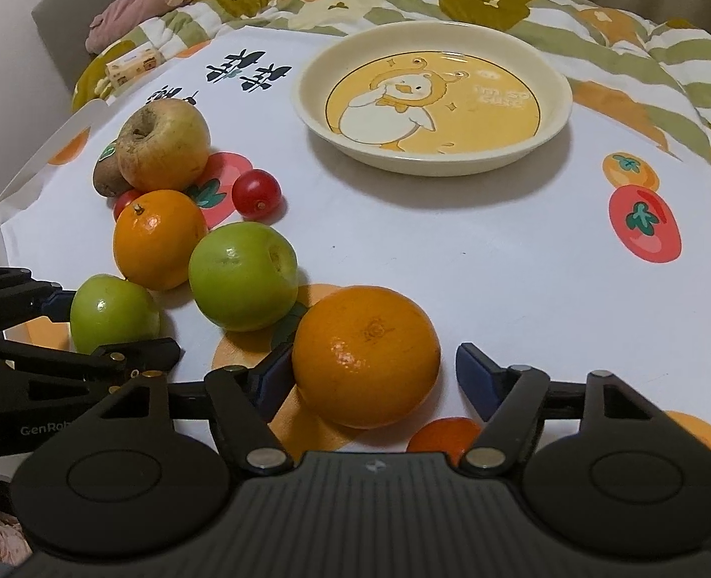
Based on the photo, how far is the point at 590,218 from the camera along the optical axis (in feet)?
0.624

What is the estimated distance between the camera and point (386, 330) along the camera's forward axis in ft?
0.392

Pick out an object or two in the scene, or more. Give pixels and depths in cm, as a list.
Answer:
- white fruit-print cloth (469,264): 18.9 cm
- tissue pack (134,67): 72.8 cm
- small orange (366,357): 11.6 cm
- pink plush toy (134,4): 75.3 cm

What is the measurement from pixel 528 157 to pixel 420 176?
0.076 meters

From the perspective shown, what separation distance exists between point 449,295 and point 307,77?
191 mm

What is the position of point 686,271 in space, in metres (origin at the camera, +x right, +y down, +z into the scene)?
(0.202, -0.006, 0.161)

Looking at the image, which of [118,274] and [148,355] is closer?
[148,355]

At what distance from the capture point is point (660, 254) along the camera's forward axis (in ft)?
0.557

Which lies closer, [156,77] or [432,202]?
[432,202]

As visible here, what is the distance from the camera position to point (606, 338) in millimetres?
157

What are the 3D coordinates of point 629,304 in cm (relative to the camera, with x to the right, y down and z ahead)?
(14.7, 1.1, 16.1)

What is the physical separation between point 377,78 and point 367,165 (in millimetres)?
104

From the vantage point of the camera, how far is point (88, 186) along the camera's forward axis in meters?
0.288

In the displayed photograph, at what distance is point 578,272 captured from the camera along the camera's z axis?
176 mm

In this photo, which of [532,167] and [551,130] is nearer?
[551,130]

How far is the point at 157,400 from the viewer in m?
0.075

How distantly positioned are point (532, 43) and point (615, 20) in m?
0.393

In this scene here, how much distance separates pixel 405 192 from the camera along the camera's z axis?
0.218 meters
